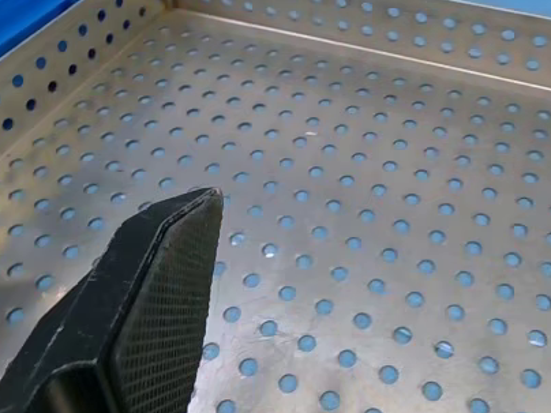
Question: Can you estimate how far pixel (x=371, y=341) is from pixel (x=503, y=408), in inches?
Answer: About 1.8 inches.

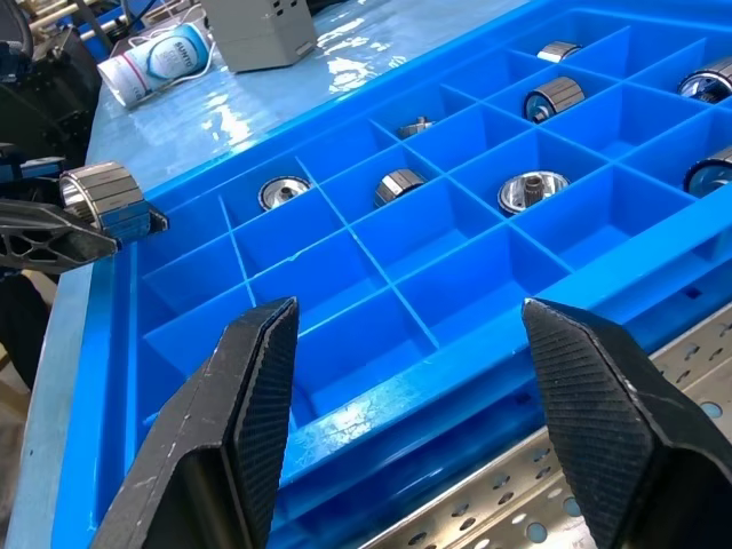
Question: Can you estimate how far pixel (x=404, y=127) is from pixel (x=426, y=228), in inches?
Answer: About 3.3 inches.

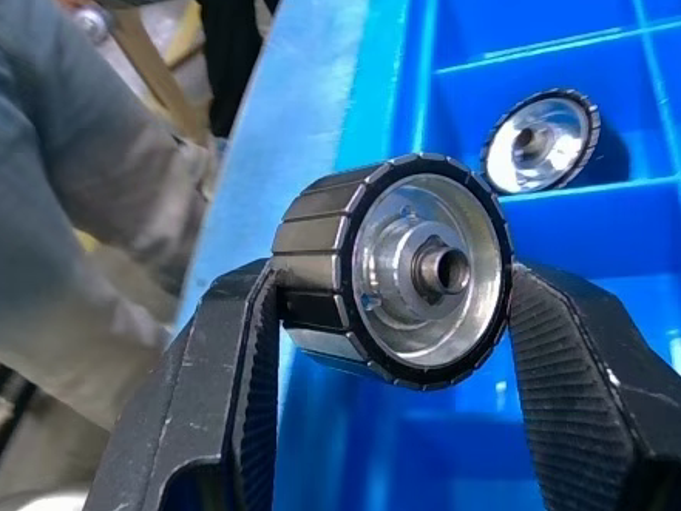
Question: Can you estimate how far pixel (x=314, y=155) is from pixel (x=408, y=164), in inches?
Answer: About 4.3 inches.

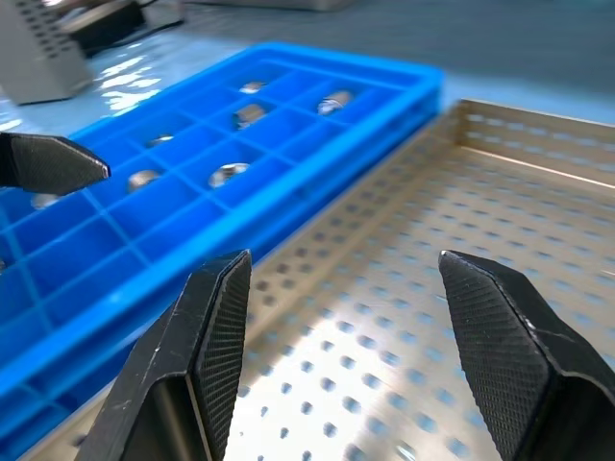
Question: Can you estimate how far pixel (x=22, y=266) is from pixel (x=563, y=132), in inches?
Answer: About 13.7 inches.

